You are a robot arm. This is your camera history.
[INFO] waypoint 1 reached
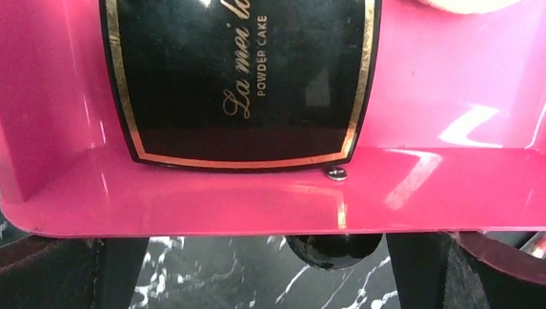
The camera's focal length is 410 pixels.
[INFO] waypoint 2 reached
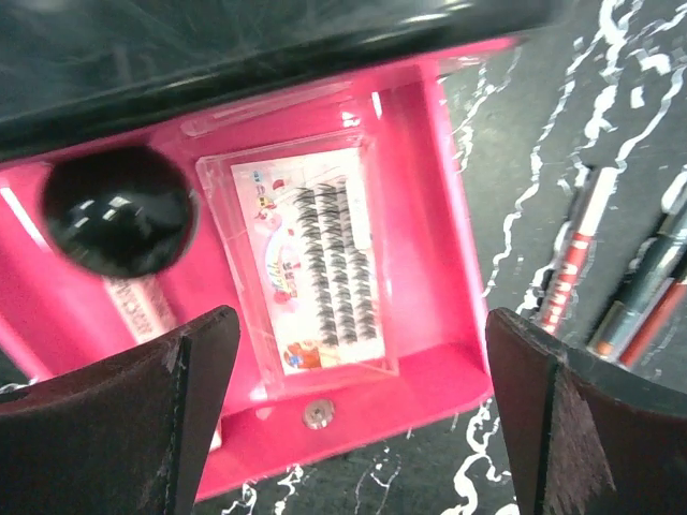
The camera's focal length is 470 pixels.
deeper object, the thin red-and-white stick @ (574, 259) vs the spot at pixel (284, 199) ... The thin red-and-white stick @ (574, 259)
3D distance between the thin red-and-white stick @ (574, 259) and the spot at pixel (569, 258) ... 3 millimetres
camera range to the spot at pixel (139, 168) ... 97 millimetres
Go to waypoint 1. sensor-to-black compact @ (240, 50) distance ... 99 millimetres
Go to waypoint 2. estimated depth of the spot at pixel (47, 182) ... 97 millimetres
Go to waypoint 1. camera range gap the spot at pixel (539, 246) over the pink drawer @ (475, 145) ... 127 millimetres
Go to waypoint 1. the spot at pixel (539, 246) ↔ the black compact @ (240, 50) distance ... 258 millimetres
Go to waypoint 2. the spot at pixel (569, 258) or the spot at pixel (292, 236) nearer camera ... The spot at pixel (292, 236)
